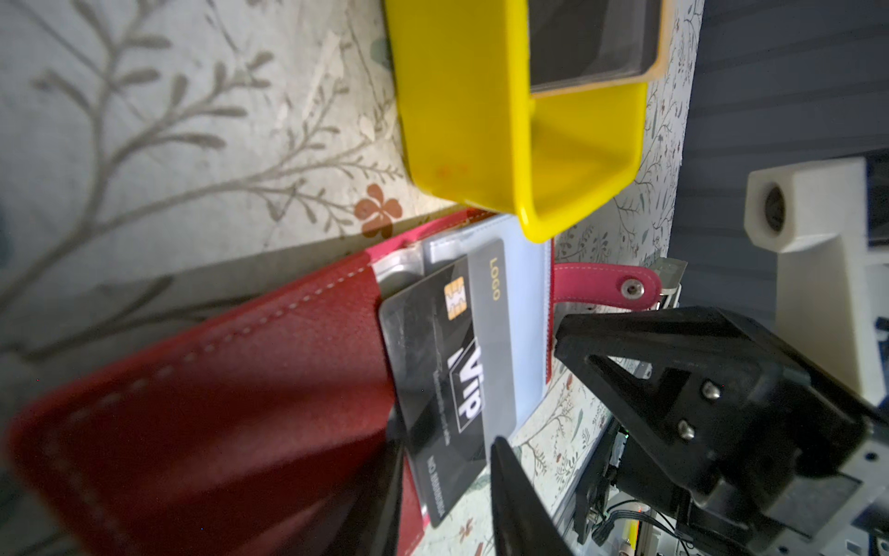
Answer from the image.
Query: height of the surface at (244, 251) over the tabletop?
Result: 0.0 centimetres
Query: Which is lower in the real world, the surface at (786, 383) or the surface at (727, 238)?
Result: The surface at (727, 238)
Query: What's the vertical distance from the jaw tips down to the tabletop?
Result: 1.7 centimetres
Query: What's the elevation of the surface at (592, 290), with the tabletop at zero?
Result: 2.3 centimetres
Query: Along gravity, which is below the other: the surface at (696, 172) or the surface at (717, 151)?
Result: The surface at (696, 172)
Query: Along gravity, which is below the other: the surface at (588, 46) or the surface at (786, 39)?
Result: The surface at (588, 46)
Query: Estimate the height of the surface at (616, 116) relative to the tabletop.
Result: 3.2 centimetres
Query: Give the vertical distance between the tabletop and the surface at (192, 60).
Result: 0.0 centimetres
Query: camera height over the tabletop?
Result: 7.1 centimetres
